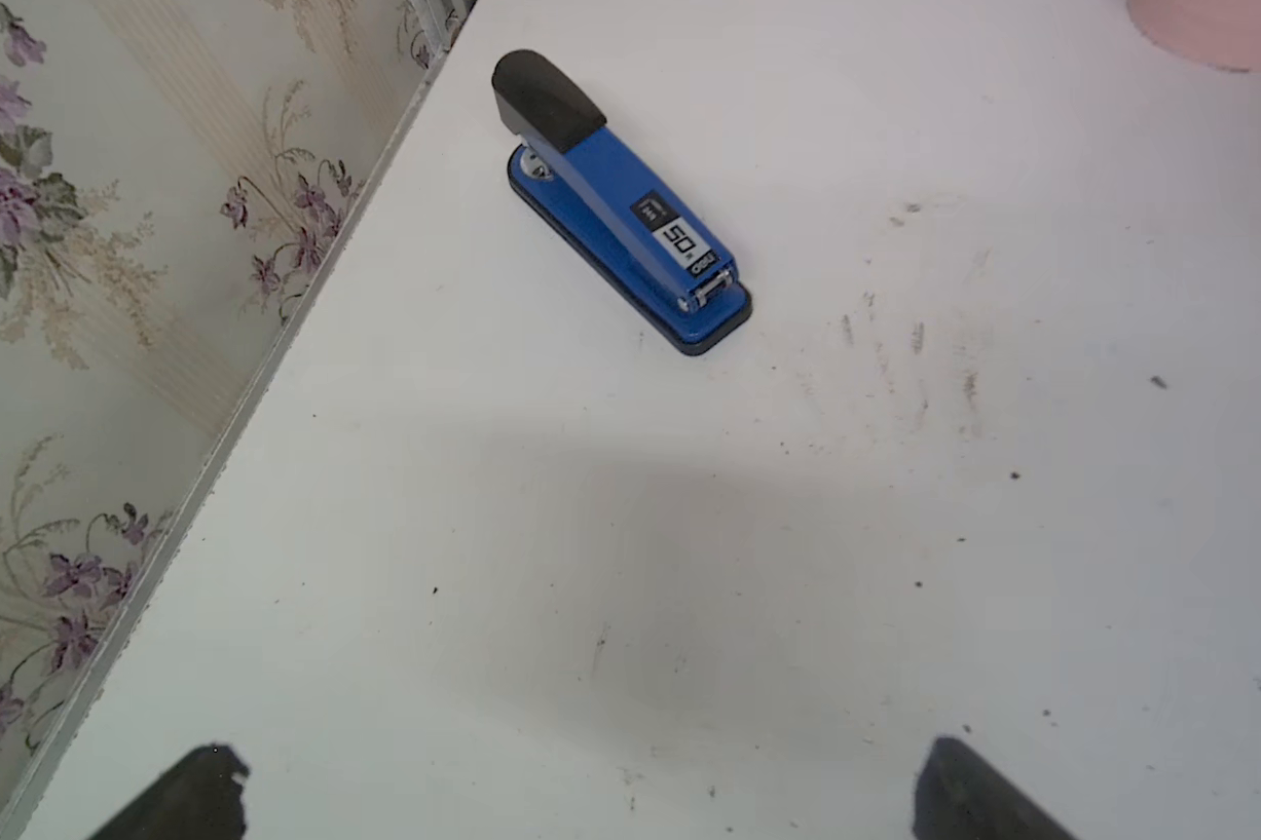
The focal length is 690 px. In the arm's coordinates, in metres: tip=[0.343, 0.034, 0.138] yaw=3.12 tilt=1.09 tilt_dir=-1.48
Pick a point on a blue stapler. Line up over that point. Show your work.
Blue stapler: pixel (607, 204)
Going straight down, the gripper lands at: (674, 835)
Offset right in the image ≈ -0.004 m
Offset up in the image ≈ 0.195 m
Image right, in the arm's axes = (cos(yaw), sin(yaw)) = (cos(3.12), sin(3.12)) = (-1.000, 0.022)
Image up, in the arm's axes = (-sin(yaw), cos(yaw)) = (-0.022, -1.000)
Move = offset right * image right + offset up * image up = -0.004 * (-1.000, 0.022) + 0.195 * (-0.022, -1.000) = (0.000, -0.195) m
Goal = tip + move = (0.343, 0.034) + (0.000, -0.195) = (0.343, -0.161) m
Distance to move = sqrt(0.000^2 + (-0.195)^2) = 0.195 m
Already lined up (within 0.02 m)? 0.195 >= 0.02, so no
